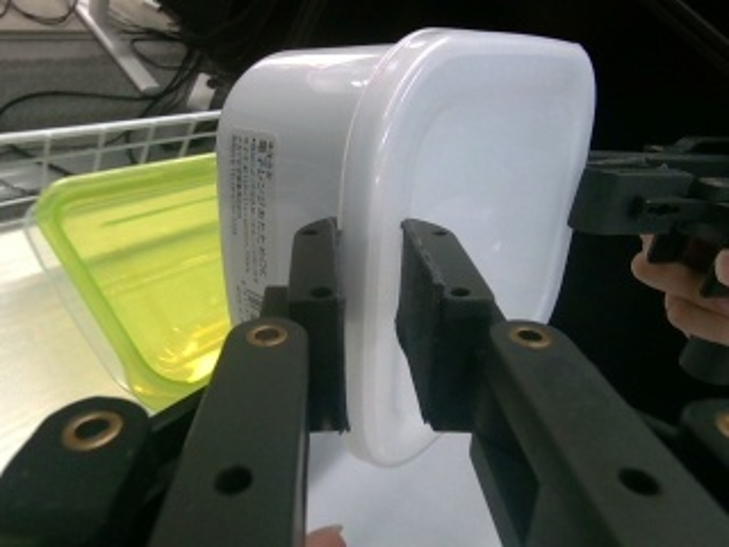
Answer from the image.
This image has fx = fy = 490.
(1) how much further back is pixel (80, 28) compared to pixel (714, 459)
Roughly is fine.
Solution: Roughly 1726 mm.
(2) how far apart pixel (96, 343) and pixel (92, 23)
Roughly is fine.
Solution: Roughly 2088 mm.
(3) Find the depth of pixel (96, 343). Roughly is fine.
Solution: Roughly 214 mm.
(4) Estimate depth: pixel (525, 390). Roughly is fine.
Solution: Roughly 64 mm.
